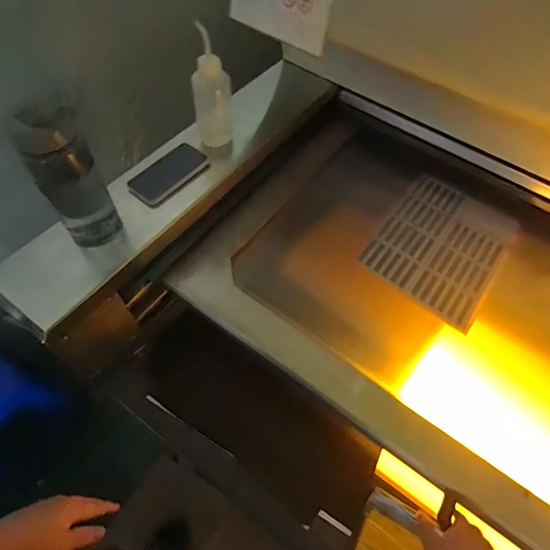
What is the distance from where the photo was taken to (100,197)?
0.656 meters

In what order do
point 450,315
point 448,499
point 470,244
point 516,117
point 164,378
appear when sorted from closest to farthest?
point 448,499, point 450,315, point 470,244, point 516,117, point 164,378

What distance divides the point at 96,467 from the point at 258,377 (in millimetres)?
637

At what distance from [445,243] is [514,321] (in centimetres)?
33.6

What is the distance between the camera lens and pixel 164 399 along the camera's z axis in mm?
1241

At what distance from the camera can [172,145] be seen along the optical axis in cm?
79.6

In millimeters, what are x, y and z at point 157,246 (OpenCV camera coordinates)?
(-215, -52, 680)

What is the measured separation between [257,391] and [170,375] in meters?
0.308

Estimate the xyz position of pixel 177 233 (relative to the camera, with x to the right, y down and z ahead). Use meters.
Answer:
(-0.188, -0.079, 0.714)

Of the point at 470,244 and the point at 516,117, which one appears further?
the point at 516,117

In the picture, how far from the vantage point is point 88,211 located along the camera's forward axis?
0.655 meters

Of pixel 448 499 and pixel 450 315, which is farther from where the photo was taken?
pixel 450 315

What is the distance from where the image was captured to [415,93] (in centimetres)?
94.8

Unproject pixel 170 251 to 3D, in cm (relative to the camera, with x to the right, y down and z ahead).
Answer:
(-21.1, -4.7, 75.2)

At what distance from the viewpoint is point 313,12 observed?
0.634 metres

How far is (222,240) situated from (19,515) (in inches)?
20.76

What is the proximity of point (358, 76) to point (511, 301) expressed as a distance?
2.280 feet

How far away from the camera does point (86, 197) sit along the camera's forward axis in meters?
0.647

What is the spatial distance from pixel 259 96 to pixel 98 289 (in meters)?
0.647

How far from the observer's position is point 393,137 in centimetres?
101.2

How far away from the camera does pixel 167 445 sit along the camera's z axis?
4.162ft

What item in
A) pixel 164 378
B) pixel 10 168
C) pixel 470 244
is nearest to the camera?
pixel 470 244

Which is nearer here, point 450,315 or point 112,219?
point 112,219
